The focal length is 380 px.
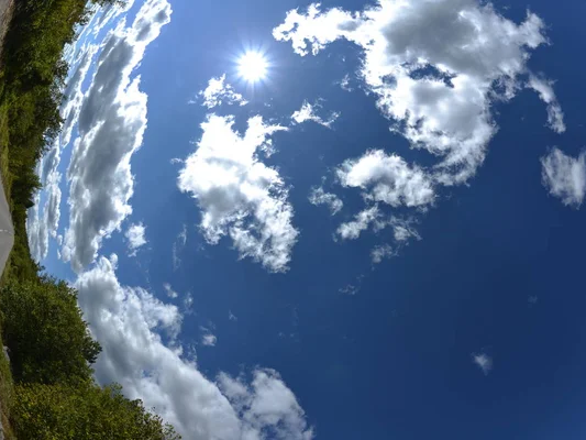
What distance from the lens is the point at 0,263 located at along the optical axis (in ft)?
98.7

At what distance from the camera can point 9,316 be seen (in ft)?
122

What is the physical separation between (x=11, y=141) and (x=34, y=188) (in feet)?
49.1

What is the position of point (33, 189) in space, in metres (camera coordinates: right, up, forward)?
(-36.00, 4.18, 52.57)

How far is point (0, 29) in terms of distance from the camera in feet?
85.1

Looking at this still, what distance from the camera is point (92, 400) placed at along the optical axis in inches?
1258

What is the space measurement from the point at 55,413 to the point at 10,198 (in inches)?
1123

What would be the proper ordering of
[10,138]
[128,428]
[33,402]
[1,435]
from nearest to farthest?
1. [1,435]
2. [33,402]
3. [128,428]
4. [10,138]

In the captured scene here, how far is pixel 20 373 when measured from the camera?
1487 inches

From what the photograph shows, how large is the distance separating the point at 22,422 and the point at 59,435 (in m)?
2.46

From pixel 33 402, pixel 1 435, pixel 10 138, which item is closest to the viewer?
pixel 1 435

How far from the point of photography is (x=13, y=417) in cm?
2353

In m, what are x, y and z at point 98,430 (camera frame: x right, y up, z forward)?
(-14.44, -15.57, 28.07)

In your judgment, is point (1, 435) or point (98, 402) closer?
point (1, 435)

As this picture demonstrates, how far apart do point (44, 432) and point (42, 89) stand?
33.4 m

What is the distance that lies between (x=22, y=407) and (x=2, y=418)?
159 inches

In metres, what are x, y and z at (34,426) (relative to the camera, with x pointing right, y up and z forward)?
(-16.65, -13.26, 24.42)

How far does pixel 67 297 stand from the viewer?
55.4 m

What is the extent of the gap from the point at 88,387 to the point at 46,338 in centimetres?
981

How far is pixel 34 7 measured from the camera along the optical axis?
30386 millimetres

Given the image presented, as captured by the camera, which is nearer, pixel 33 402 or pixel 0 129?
pixel 33 402

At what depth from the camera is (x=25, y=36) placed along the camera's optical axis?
99.1ft

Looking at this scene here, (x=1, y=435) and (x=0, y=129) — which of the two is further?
(x=0, y=129)
